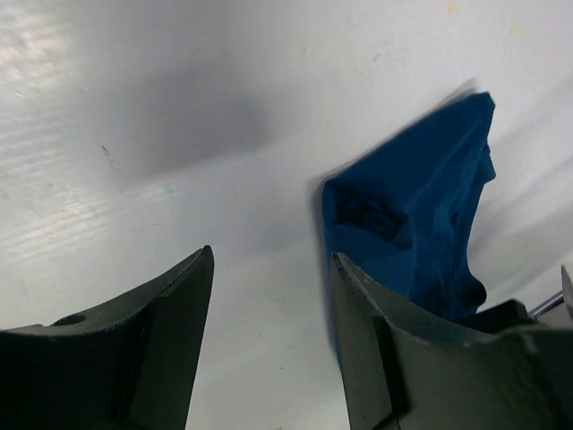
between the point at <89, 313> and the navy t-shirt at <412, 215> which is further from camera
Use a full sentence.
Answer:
In this photo, of the point at <89, 313> and the navy t-shirt at <412, 215>, the more distant one is the navy t-shirt at <412, 215>.
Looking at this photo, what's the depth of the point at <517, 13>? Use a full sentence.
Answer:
The distance from the camera to the point at <517, 13> is 9.5 in.
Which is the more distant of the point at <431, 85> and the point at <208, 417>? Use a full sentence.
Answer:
Of the point at <431, 85> and the point at <208, 417>, the camera is farther from the point at <208, 417>.
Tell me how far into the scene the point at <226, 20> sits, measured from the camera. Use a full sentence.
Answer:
The depth of the point at <226, 20> is 6.6 in.
